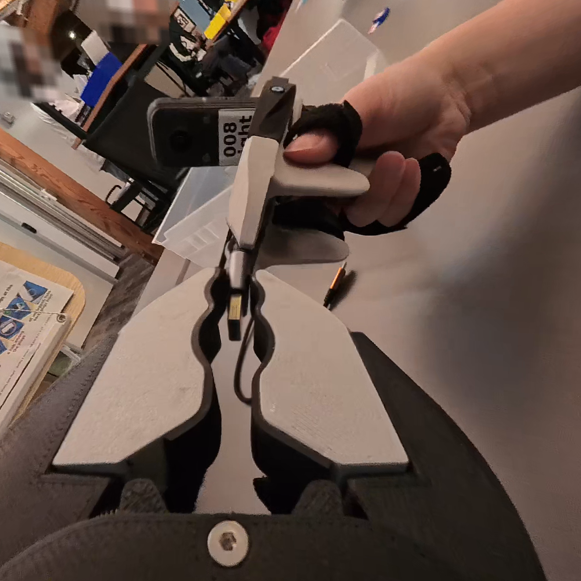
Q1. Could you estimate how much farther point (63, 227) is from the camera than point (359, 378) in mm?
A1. Around 4175 millimeters

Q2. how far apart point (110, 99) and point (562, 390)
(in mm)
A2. Around 2759 millimeters

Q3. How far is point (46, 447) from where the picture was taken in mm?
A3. Around 60 millimeters

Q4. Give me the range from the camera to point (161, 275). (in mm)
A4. Around 697 millimeters

